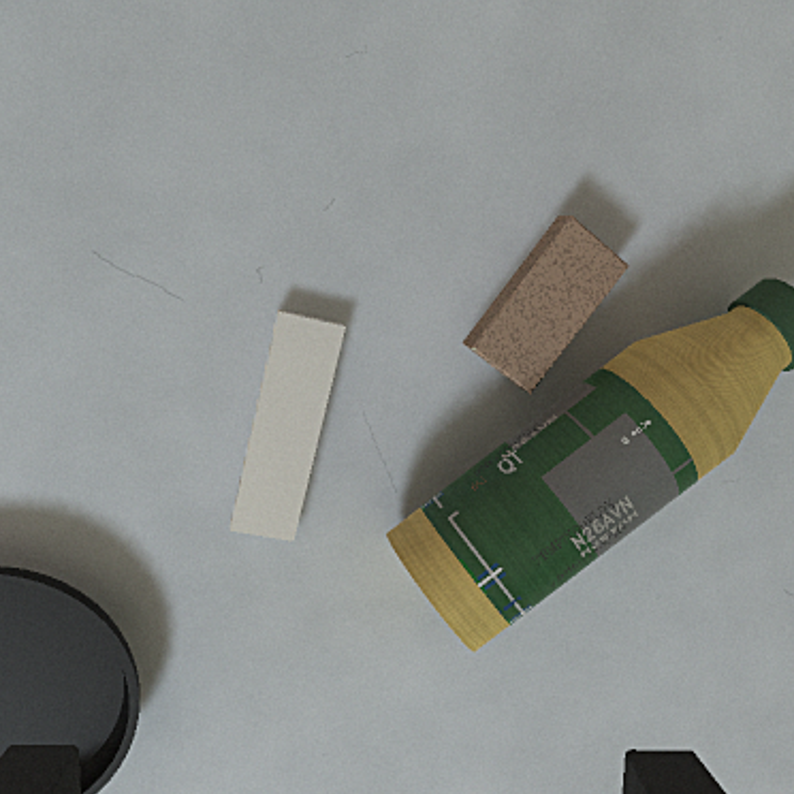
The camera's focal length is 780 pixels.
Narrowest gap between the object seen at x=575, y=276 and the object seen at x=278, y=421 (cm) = 4.3
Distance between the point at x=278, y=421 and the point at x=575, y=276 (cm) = 11.2
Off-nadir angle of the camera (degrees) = 18
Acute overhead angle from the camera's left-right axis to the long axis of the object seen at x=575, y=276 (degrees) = 52
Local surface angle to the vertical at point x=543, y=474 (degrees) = 43
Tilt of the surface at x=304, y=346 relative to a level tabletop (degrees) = 0
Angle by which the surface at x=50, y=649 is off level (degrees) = 0
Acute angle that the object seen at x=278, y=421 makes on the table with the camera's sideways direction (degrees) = 75
